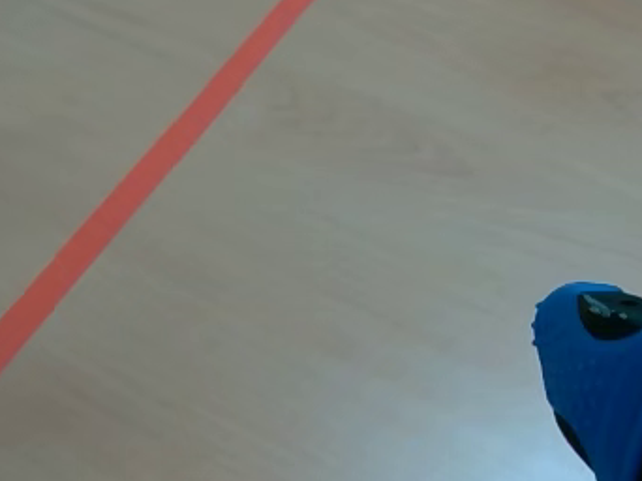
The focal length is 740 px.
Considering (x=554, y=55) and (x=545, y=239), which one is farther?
(x=554, y=55)

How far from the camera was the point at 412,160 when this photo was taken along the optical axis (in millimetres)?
443

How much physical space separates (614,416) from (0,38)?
49.9 centimetres

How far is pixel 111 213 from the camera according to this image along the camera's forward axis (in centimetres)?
41.2

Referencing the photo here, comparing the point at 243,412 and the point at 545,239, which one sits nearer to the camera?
the point at 243,412

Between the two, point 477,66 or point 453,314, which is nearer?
point 453,314

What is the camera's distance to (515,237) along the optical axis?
41.2 cm

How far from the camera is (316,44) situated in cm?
50.4

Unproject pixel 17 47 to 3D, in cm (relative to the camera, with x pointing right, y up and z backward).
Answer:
(-20.2, 12.8, -49.2)

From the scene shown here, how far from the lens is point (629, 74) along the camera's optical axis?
1.630 feet

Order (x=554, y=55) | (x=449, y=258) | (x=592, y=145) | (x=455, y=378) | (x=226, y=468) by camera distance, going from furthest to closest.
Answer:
(x=554, y=55)
(x=592, y=145)
(x=449, y=258)
(x=455, y=378)
(x=226, y=468)

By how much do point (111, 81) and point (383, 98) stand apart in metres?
0.174

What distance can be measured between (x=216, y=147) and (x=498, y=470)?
0.243 metres

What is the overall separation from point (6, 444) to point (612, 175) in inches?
14.28

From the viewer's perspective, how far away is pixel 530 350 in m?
0.369

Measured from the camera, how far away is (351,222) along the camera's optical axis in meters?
0.413

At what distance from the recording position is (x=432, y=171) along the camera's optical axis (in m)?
0.438

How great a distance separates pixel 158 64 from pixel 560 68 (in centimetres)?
26.5

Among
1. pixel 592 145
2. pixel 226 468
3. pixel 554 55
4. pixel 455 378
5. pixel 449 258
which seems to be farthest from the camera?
pixel 554 55

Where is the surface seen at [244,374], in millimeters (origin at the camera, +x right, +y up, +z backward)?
(-37, -66, -355)

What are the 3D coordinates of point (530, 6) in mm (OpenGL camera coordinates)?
(149, 166, -537)

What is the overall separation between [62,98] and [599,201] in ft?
1.090

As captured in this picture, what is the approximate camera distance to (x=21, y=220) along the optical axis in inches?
16.00
